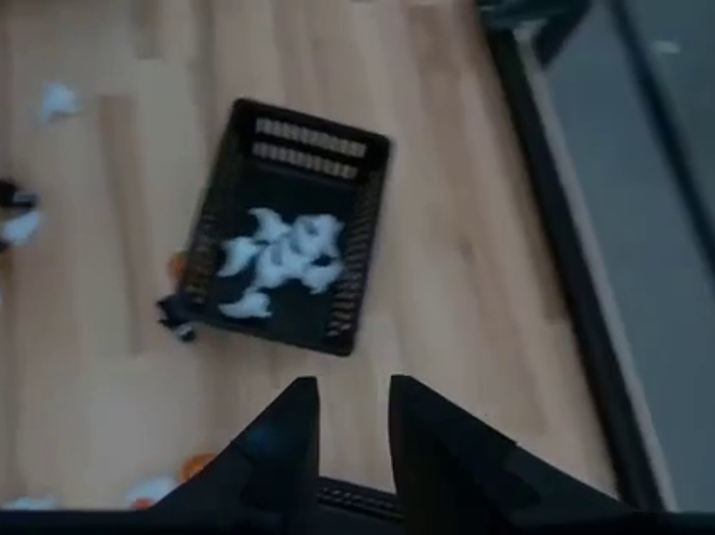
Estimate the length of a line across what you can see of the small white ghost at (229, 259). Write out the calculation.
True size ≈ 3.2 cm
Edge pixels: (217, 274), (248, 239)
Apparent size = √((248 - 217)² + (274 - 239)²) = 47 px
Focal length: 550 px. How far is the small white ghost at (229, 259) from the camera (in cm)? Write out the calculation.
Distance from the camera = focal length × true size / apparent size = 550 × 3.2 / 47 = 37.4 cm
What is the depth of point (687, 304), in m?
1.461
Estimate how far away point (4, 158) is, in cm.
39.0
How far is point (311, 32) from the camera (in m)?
0.454
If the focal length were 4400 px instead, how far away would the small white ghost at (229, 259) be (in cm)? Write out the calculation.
Distance from the camera = focal length × true size / apparent size = 4400 × 3.2 / 47 = 299.6 cm
